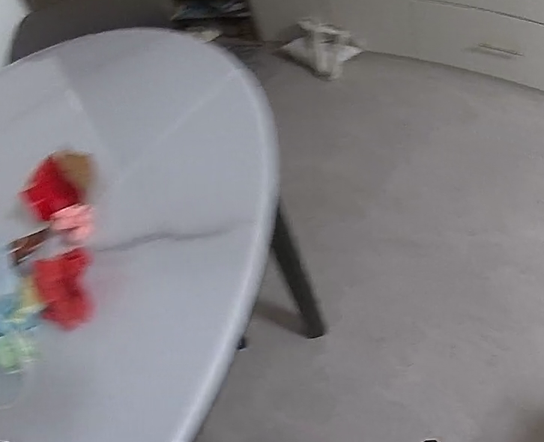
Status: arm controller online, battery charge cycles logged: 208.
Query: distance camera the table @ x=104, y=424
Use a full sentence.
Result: In this image, the depth of the table @ x=104, y=424 is roughly 28.5 cm.
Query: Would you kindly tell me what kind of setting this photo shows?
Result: An indoor room
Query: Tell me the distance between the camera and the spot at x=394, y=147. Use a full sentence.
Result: The spot at x=394, y=147 lies at roughly 156.1 cm from the camera.
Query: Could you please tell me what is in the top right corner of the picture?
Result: A light-coloured drawer with a handle
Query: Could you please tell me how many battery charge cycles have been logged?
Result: The status message reports 208 battery charge cycles.
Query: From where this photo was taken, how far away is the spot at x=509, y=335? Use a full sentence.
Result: The distance between the camera and the spot at x=509, y=335 comes out to 101.9 cm.
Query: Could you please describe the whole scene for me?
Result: A pale, rounded table with dark legs stands on a grey floor, with several small crumpled items in red, pink, brown, blue and green on its left side. In the background there are light-coloured drawers and a white bag-like item on the floor. The picture is somewhat blurry.
